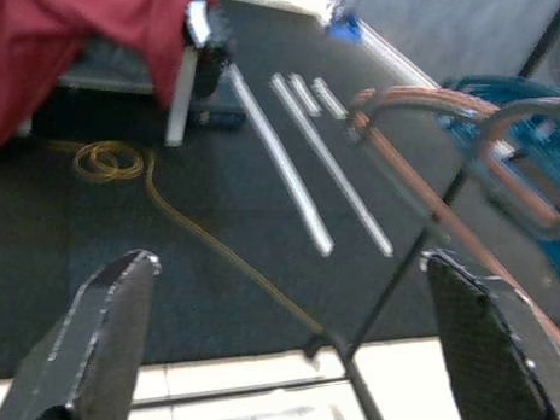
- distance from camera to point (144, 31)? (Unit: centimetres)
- 108.4 centimetres.
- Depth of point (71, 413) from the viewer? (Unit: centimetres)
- 6.5 centimetres.
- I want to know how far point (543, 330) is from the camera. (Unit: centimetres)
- 7.9 centimetres.
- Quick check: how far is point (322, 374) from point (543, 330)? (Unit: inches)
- 40.2 inches.
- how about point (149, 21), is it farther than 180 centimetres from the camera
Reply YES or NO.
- NO.
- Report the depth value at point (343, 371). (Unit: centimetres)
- 104.6 centimetres.
